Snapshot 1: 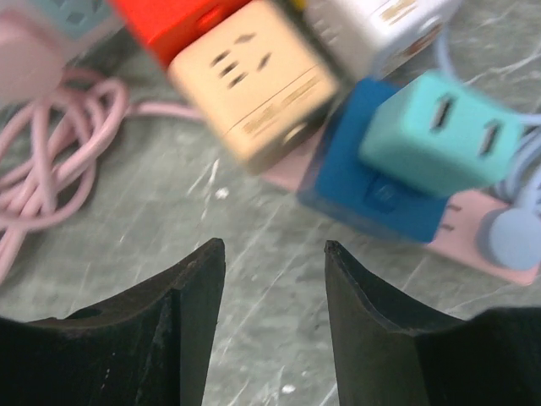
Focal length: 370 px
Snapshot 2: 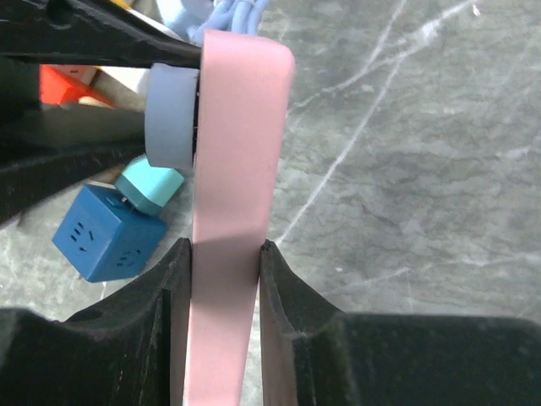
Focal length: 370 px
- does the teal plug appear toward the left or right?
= left
